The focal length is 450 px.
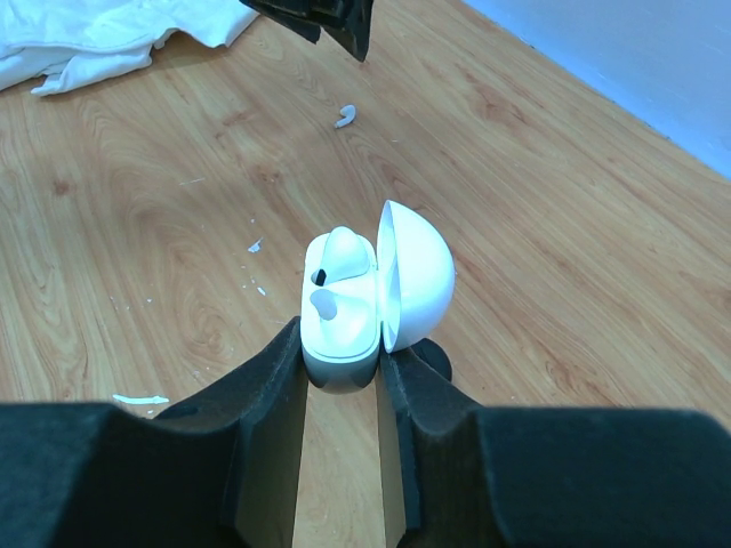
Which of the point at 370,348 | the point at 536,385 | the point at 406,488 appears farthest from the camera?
the point at 536,385

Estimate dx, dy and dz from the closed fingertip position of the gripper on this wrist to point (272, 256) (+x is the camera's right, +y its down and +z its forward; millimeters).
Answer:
(-64, -31, 201)

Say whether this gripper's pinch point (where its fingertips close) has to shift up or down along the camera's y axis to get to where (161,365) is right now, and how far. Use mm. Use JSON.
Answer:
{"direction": "down", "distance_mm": 42}

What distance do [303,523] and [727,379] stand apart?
32.3cm

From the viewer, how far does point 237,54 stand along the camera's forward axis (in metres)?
0.515

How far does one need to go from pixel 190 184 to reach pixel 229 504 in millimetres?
366

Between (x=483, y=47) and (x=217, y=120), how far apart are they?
374mm

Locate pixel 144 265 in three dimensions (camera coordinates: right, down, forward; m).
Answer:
(-0.163, -0.004, 0.332)

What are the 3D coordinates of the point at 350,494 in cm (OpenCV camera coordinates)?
(-0.7, 13.0, 25.6)

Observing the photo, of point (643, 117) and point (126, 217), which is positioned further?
point (643, 117)

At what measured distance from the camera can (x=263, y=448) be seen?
0.247ft

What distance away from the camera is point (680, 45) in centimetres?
49.2

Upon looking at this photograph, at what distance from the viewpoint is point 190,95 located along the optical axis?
460 mm

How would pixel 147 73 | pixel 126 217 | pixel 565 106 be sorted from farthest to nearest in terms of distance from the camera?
pixel 565 106 → pixel 147 73 → pixel 126 217

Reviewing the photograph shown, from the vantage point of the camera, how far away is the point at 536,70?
0.571m

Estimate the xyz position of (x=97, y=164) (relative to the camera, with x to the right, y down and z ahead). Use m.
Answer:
(-0.232, -0.093, 0.387)

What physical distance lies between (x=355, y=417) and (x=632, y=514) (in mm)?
265

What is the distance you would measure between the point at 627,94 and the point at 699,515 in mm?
658

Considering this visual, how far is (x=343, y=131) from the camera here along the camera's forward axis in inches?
17.75

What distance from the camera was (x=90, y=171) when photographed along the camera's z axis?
381 mm

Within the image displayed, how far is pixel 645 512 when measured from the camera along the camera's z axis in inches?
1.17

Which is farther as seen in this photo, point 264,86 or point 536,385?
point 264,86

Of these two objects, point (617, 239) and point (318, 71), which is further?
point (318, 71)

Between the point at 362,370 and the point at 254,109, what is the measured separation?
411 mm

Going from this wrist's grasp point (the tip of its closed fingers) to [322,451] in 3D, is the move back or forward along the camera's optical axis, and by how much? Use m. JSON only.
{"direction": "forward", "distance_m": 0.119}

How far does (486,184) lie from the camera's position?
42.9 centimetres

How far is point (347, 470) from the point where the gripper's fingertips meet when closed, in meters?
0.152
